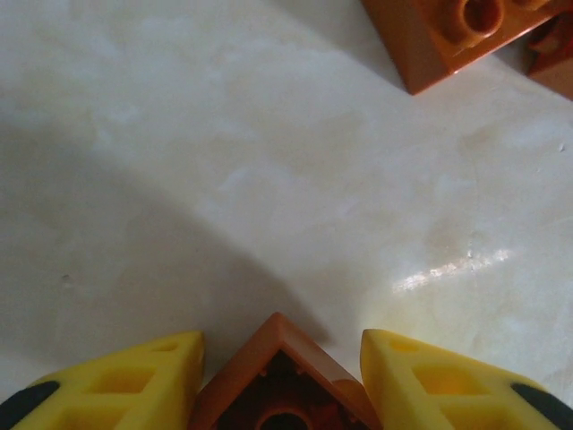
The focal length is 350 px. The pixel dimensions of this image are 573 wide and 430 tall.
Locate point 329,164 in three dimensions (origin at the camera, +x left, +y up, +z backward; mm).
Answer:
(-13, 14, -92)

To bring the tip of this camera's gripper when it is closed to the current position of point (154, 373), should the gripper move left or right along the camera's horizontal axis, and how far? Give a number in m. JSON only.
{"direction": "left", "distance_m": 0.025}

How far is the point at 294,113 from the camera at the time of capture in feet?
0.30

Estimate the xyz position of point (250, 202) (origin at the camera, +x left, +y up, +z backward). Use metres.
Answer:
(0.008, 0.004, -0.091)

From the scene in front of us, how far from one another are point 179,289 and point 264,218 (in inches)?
1.15

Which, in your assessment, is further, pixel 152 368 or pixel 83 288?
pixel 83 288

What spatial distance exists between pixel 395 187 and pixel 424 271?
0.03 m

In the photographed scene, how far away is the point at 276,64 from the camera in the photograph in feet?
0.29

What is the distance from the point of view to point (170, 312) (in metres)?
0.09

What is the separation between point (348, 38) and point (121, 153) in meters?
0.07

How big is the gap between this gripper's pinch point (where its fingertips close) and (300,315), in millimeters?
9

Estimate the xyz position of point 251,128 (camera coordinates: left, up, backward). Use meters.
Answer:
(0.007, 0.023, -0.090)

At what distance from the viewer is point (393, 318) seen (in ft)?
0.32

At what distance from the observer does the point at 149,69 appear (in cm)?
8.7

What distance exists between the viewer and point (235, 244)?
0.301ft

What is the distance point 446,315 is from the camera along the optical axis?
0.319 feet

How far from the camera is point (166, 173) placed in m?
0.09

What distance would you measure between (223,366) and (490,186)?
8.7cm

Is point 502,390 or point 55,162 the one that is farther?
point 55,162

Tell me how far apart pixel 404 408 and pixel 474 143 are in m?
0.07

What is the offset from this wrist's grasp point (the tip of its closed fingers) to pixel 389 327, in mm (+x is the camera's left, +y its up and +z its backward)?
(-29, 4, -3)

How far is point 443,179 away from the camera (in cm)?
9.4

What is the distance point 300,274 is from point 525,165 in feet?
0.22

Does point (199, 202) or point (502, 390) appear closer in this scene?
point (502, 390)
